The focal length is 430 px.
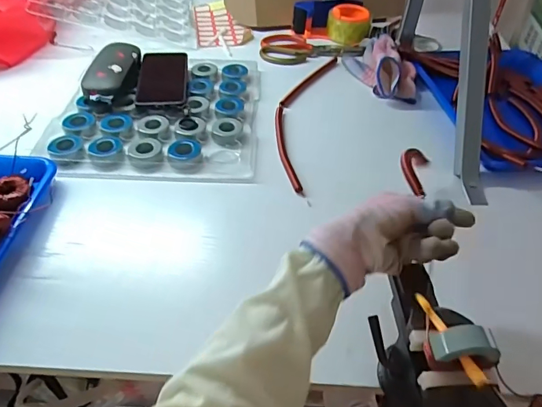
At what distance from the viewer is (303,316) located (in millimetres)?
317

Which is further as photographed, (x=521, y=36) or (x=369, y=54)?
(x=521, y=36)

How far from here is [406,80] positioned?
2.385 ft

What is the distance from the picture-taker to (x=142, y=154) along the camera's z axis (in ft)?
1.92

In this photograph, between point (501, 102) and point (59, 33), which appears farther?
point (59, 33)

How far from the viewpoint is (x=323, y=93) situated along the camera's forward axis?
0.72 m

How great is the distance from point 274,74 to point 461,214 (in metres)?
0.47

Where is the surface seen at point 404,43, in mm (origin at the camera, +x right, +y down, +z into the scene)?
(234, -280, 750)

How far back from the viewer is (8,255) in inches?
17.87

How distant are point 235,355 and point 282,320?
0.04 meters

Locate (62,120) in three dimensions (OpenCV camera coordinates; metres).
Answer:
(-0.305, -0.121, 0.625)

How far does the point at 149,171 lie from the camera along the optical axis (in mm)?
577

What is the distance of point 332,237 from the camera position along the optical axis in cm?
34.9

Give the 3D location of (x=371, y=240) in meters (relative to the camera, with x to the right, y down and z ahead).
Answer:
(0.083, 0.030, 0.352)

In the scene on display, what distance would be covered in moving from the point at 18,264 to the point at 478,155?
1.878ft

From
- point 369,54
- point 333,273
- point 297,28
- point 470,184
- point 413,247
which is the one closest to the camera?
point 333,273

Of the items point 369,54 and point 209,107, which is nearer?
point 209,107

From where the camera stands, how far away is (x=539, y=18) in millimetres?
2077

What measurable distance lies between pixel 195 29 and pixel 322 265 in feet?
2.31

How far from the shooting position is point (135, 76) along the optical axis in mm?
683

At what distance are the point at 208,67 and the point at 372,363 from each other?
1.822 feet

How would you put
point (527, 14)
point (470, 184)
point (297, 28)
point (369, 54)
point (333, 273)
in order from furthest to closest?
point (527, 14), point (297, 28), point (369, 54), point (470, 184), point (333, 273)

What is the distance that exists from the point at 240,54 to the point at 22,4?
0.38m
